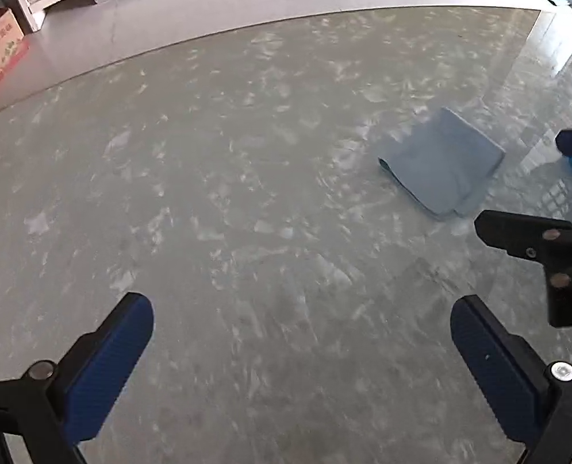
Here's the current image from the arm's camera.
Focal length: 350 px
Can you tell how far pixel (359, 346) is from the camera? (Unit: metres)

About 0.206 metres

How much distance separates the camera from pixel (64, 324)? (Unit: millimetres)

About 208 millimetres

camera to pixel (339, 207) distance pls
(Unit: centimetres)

About 24.1 centimetres

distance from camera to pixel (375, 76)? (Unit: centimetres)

About 29.2 centimetres

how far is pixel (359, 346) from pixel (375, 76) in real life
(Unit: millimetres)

About 232 millimetres

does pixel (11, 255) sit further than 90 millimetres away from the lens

Yes

